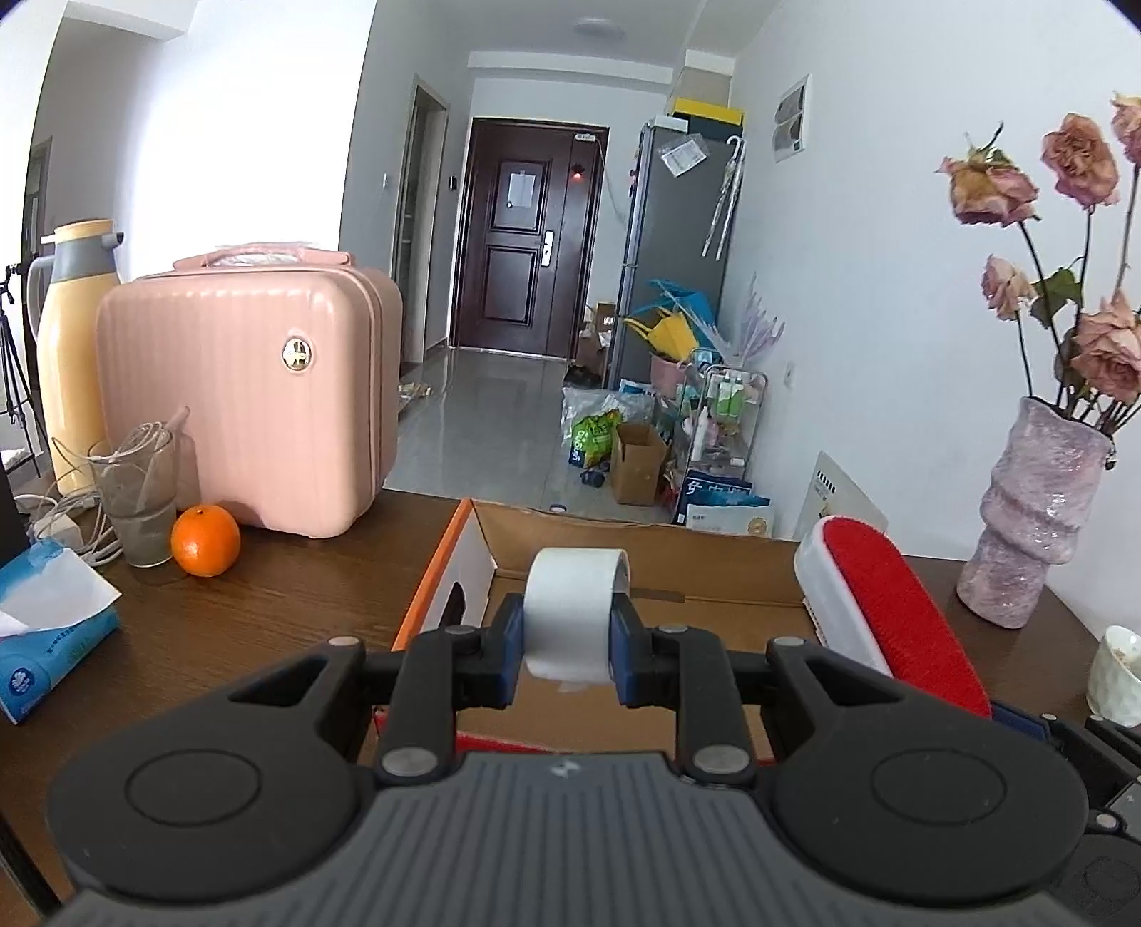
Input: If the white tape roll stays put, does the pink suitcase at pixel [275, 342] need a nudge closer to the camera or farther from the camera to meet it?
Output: Closer.
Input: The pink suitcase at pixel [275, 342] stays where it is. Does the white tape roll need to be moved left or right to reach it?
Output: Left.
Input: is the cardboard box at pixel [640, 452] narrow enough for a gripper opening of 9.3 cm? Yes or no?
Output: No.
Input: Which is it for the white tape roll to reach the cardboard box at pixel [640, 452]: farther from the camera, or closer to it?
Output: Farther.
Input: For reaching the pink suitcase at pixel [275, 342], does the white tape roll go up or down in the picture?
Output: Up.
